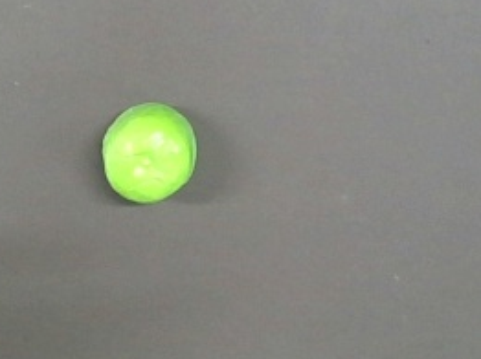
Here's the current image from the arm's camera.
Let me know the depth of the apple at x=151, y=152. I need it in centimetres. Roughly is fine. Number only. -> 53
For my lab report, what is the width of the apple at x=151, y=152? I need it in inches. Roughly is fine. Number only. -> 3
